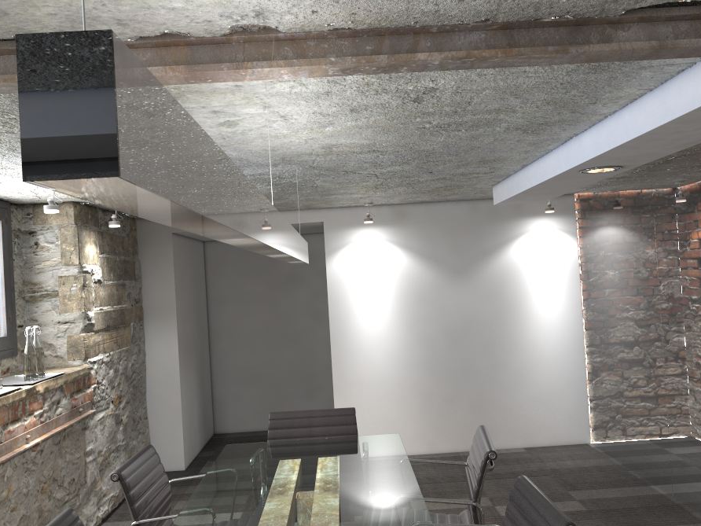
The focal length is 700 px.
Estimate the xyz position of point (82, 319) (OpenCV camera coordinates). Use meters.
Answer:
(-1.76, 0.37, 4.60)

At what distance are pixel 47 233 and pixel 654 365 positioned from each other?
4.11 meters

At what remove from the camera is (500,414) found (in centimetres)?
595

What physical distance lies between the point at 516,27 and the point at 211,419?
6161 mm

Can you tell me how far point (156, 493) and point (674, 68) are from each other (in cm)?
259

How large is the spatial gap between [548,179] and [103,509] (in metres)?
3.56

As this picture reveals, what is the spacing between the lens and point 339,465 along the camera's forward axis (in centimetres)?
312

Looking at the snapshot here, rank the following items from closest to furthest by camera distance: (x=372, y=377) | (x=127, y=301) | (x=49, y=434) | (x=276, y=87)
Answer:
(x=276, y=87), (x=49, y=434), (x=127, y=301), (x=372, y=377)

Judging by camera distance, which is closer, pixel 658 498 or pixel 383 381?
pixel 658 498

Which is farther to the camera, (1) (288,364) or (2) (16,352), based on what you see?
(1) (288,364)

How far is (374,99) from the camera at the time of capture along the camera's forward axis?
2.40 meters

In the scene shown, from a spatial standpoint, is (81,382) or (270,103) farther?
(81,382)

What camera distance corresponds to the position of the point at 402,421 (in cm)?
594

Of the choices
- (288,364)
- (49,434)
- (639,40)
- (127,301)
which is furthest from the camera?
(288,364)

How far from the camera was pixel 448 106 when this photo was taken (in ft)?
8.42

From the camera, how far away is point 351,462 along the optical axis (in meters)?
3.14

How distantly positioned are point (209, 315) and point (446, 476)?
10.4 ft

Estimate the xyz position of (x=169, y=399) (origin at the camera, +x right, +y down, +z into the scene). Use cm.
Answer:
(-153, 115, 592)

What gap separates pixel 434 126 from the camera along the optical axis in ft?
9.57

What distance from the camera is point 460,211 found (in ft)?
19.6

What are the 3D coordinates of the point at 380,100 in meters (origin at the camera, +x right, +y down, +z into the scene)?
(0.11, -0.56, 2.42)

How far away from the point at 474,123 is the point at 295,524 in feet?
5.61

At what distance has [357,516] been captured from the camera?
7.98 feet
